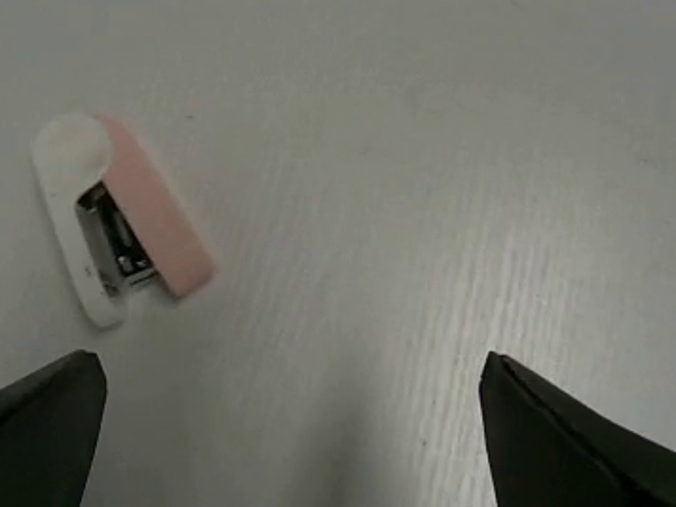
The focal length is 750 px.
### which is deeper pixel x=80, y=477 or pixel x=185, y=48
Pixel x=185, y=48

### From this vantage point, how far off is pixel x=388, y=375? (in mm)
Around 246 millimeters

### Determine whether pixel x=549, y=323 is positioned at a distance of less than 300 millimeters from the camera.
Yes

### What's the z-distance of pixel x=511, y=314 from the camera? (in mm)
Around 251 millimeters

### Tell me how far it is between pixel x=209, y=223 and pixel x=185, y=48. (in mm)
Around 65 millimeters

### How far apart are pixel x=511, y=314 and pixel x=388, y=375 in real space, point to point? (in mm)
Around 46 millimeters

